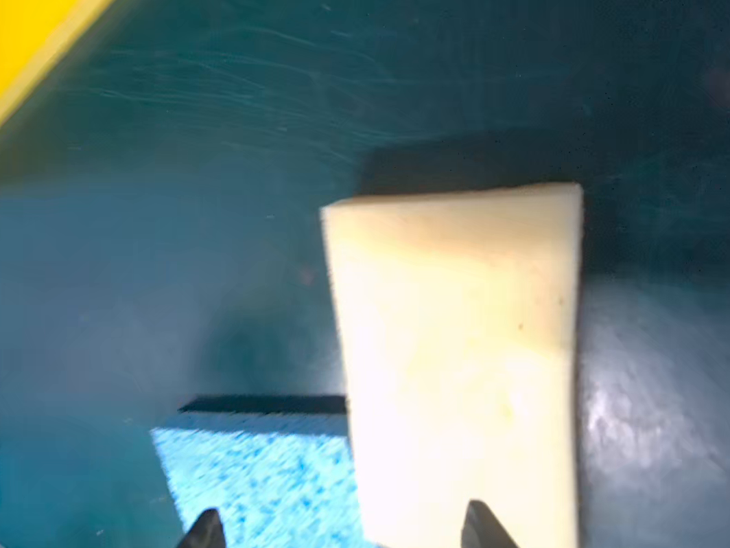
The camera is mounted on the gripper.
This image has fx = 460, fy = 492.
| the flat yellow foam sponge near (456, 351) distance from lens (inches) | 5.1 |
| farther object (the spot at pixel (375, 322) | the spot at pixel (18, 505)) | spot at pixel (18, 505) |
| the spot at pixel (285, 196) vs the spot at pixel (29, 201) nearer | spot at pixel (285, 196) |
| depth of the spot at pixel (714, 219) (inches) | 4.6 |
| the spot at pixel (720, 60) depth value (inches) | 4.2 |
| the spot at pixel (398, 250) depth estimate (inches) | 5.1 |
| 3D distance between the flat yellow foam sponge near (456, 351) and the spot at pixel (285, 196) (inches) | 3.3 |
